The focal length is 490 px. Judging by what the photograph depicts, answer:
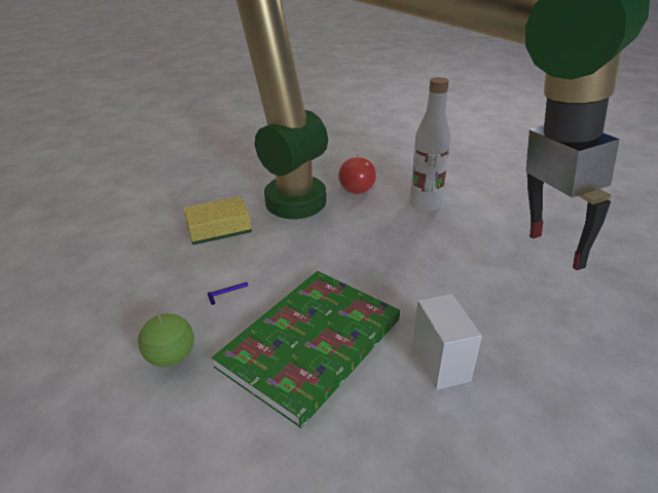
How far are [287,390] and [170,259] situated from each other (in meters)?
0.35

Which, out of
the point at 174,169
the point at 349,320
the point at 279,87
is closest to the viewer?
the point at 349,320

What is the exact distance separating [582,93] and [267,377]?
45.8 centimetres

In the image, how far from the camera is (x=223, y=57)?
1765 mm

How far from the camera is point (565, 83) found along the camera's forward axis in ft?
1.62

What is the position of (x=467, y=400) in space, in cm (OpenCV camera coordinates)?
(16.1, 17.9, 56.8)

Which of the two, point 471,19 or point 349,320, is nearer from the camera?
point 471,19

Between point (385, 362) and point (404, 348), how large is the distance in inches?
1.37

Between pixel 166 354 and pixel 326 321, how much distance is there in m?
0.20

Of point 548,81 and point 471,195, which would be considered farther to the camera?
point 471,195

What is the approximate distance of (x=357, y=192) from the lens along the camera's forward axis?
3.061 ft

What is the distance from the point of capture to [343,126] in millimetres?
1226

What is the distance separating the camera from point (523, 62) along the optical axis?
1.64 meters

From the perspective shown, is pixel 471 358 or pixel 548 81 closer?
pixel 548 81

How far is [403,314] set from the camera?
68.3 cm

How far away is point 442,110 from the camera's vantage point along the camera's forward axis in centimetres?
80.2

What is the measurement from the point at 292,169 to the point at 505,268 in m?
0.38

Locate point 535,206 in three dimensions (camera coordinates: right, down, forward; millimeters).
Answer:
(271, -52, 642)

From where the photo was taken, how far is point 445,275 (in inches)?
29.51

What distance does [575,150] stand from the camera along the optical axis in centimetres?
51.4

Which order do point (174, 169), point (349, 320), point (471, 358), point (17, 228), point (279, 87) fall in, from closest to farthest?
point (471, 358) < point (349, 320) < point (279, 87) < point (17, 228) < point (174, 169)

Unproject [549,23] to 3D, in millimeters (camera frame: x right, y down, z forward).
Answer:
(209, -212, 462)

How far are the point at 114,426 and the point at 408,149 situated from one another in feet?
2.70
